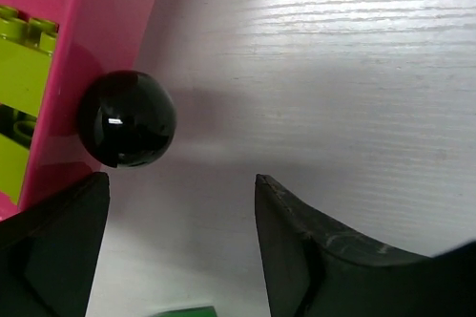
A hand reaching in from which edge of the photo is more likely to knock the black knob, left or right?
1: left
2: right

1

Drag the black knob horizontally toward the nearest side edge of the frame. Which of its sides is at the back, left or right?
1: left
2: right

2

